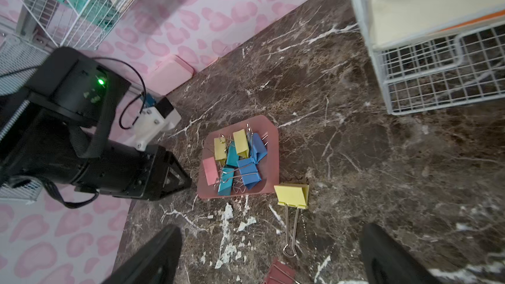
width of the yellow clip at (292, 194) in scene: 5 centimeters
